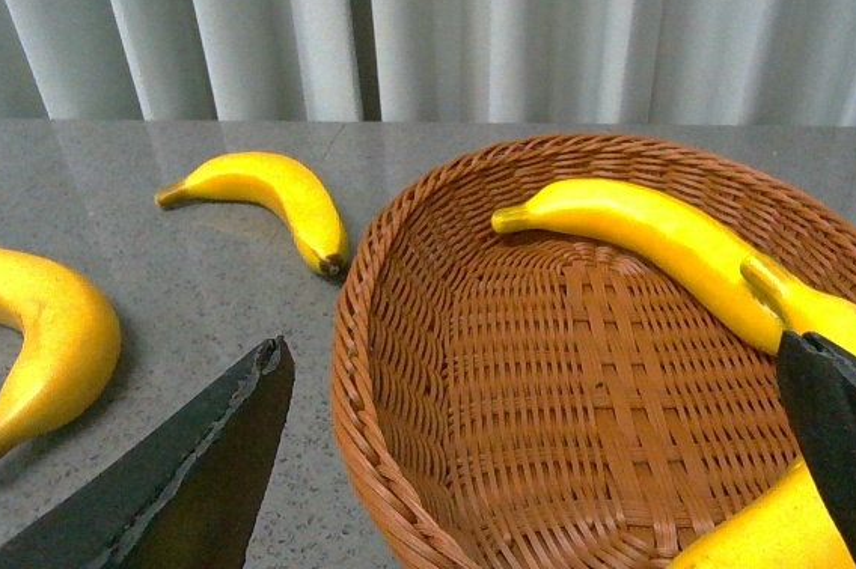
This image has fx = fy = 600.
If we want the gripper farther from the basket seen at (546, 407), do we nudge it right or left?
left

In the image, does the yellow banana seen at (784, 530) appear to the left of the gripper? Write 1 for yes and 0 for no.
0

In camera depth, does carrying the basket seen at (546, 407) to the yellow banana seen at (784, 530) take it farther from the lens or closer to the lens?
closer

